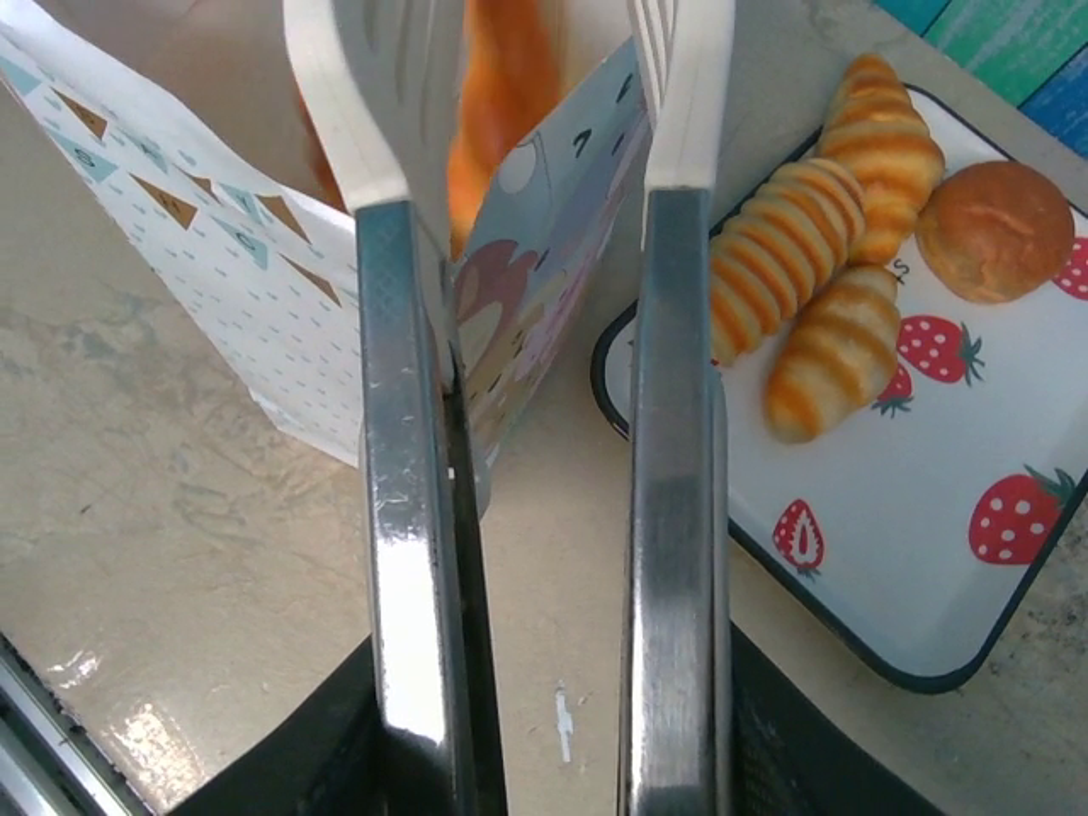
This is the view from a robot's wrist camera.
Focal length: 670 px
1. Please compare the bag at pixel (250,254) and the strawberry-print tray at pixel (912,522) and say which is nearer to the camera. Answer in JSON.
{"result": "bag"}
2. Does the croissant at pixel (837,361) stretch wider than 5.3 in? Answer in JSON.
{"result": false}
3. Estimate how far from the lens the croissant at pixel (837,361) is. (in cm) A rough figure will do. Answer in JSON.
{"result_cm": 37}
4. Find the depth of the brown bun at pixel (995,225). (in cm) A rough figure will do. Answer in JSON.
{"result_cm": 40}
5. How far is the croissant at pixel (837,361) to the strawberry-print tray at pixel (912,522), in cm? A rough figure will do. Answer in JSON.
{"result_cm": 10}
